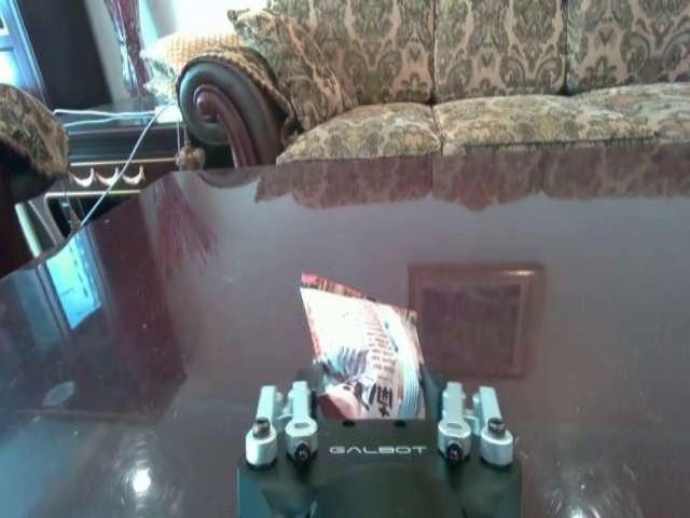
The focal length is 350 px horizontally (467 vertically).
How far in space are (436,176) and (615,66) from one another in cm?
127.1

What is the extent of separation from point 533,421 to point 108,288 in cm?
44.4

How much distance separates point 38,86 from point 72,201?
663 millimetres

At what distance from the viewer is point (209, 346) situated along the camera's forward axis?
0.32m

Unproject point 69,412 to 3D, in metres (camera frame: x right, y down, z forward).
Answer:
(-0.215, 0.084, 0.268)

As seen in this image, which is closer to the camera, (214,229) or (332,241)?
(332,241)

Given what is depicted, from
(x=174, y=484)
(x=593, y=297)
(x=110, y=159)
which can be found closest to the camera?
(x=174, y=484)

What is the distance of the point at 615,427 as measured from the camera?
221 mm

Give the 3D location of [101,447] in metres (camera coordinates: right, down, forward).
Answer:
(-0.171, 0.094, 0.241)

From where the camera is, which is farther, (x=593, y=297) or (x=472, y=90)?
(x=472, y=90)

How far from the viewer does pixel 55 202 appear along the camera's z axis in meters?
1.48

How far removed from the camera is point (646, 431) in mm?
218

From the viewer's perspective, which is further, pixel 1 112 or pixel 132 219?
pixel 1 112

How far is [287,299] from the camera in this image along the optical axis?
36.2 centimetres

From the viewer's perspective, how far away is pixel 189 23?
1944 mm

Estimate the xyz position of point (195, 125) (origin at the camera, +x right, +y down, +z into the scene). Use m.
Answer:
(-0.519, -0.358, 1.183)

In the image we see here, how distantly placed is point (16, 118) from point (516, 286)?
1073 mm

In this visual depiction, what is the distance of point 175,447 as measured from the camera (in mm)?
237

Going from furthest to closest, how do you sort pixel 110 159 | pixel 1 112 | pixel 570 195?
pixel 110 159 → pixel 1 112 → pixel 570 195

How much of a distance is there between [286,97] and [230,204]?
28.30 inches

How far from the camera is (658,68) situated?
1357mm

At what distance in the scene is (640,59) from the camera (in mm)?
1363

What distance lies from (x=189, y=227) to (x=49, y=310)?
0.616 ft
